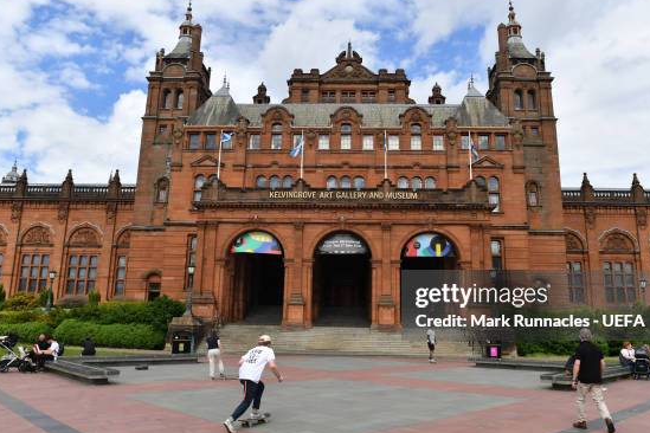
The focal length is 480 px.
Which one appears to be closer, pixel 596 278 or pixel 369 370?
pixel 369 370

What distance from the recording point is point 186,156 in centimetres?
4795

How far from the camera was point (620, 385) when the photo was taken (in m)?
17.6

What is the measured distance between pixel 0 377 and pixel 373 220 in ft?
85.5

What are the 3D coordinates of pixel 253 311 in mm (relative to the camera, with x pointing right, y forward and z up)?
(-6372, 43052, -8558)

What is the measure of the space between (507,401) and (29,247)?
58.5 m

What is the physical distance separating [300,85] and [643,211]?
137ft

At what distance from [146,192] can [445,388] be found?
41.8 metres

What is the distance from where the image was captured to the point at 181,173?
156 feet

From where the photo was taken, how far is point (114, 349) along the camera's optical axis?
101ft

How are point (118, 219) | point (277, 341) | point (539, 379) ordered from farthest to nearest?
point (118, 219)
point (277, 341)
point (539, 379)

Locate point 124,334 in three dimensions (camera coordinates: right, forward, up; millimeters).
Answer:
(-13112, 31611, -7725)

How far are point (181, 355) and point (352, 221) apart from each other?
17295 mm

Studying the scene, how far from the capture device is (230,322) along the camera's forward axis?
38.2 meters

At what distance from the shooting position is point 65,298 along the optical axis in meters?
54.6

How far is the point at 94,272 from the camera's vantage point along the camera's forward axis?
183ft

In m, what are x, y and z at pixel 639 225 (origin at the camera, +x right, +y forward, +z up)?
(35.13, 52.65, -0.98)

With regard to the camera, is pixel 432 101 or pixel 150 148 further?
pixel 432 101

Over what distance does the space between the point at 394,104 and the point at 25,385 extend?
1709 inches

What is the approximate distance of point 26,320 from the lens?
38.3 m

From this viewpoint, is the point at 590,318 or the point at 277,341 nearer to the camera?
the point at 590,318

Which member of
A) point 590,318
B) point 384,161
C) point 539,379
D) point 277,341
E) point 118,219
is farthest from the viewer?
point 118,219

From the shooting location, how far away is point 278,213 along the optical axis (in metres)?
38.2
